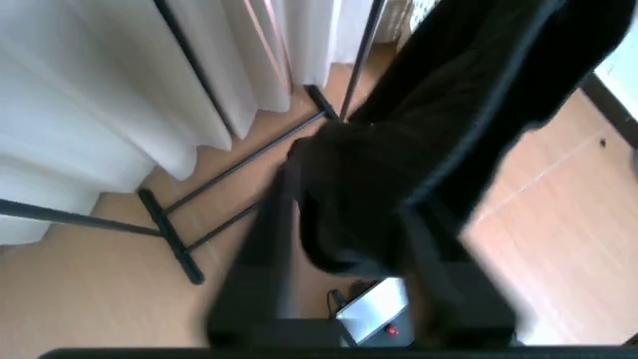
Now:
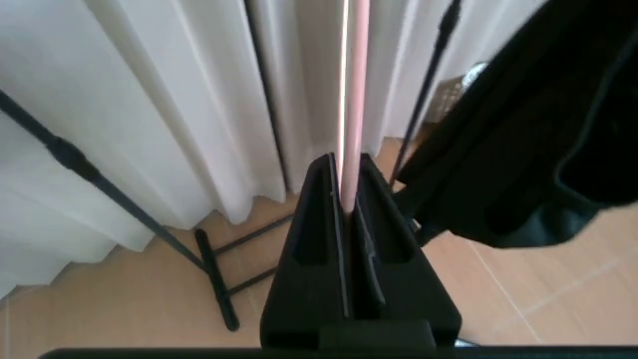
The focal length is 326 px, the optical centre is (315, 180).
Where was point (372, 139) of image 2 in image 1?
[318, 70]
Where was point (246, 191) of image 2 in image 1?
[186, 144]
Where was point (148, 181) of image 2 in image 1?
[62, 160]
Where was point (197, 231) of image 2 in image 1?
[142, 192]
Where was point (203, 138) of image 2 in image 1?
[117, 103]
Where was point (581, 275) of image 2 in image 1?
[518, 189]
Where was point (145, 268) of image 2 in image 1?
[92, 238]
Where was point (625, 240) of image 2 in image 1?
[557, 151]
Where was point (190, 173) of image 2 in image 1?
[114, 139]
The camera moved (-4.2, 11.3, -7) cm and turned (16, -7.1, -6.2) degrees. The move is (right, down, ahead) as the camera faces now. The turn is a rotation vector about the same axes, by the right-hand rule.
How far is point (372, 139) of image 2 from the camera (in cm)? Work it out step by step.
In image 1: (318, 70)
Lens distortion: small
Corrected for the turn = (318, 70) rotated by (-16, 7.1, 6.2) degrees = (364, 167)
Parallax in y = 167 − 139 = 28 px
Pixels from centre = 167 − 180 = -13 px
Depth = (focal length × move down − pixels from centre × move ahead) ÷ parallax = (326 × 11.3 − (-13) × (-7)) ÷ 28 = (3683.8 − 91) ÷ 28 = 3592.8 ÷ 28 = 128.3 cm
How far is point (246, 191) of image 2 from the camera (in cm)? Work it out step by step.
In image 1: (186, 144)
Lens distortion: small
Corrected for the turn = (186, 144) rotated by (-16, 7.1, 6.2) degrees = (230, 224)
Parallax in y = 224 − 191 = 33 px
Pixels from centre = 224 − 180 = 44 px
Depth = (focal length × move down − pixels from centre × move ahead) ÷ parallax = (326 × 11.3 − 44 × (-7)) ÷ 33 = (3683.8 − (-308)) ÷ 33 = 3991.8 ÷ 33 = 121.0 cm
